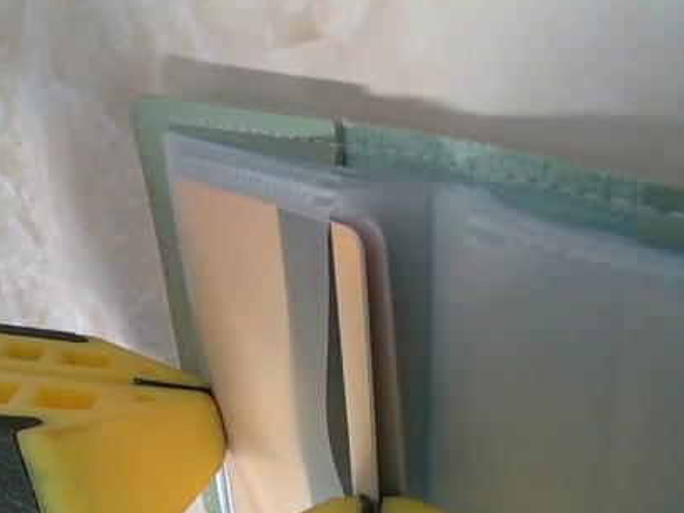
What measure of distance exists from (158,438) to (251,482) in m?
0.022

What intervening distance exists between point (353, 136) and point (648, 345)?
0.049 metres

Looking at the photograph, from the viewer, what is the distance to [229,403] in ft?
0.423

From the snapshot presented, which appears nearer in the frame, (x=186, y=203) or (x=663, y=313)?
(x=663, y=313)

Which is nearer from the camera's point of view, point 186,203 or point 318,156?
point 318,156

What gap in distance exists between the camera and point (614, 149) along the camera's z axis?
2.53 inches

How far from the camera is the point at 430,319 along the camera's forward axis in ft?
0.270

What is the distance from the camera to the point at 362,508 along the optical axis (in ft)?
0.273

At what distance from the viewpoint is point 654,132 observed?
61 mm

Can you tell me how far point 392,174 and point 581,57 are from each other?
29 mm

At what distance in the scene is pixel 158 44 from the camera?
0.440 feet

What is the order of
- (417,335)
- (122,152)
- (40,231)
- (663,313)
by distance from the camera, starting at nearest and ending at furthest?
(663,313), (417,335), (122,152), (40,231)

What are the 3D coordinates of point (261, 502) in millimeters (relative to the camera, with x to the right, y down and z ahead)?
(-16, 48, 127)

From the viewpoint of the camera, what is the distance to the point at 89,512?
0.104m

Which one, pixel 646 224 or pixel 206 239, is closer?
pixel 646 224

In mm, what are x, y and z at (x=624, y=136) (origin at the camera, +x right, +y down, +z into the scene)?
(28, -12, 63)

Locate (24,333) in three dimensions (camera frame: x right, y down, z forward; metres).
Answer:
(-0.068, 0.017, 0.143)

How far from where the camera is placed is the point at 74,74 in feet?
0.572

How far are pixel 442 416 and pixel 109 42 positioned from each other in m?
0.117

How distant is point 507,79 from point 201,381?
3.65 inches

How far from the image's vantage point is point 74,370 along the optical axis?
0.420ft

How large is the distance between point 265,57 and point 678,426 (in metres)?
0.080

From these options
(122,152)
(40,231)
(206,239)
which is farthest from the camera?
(40,231)
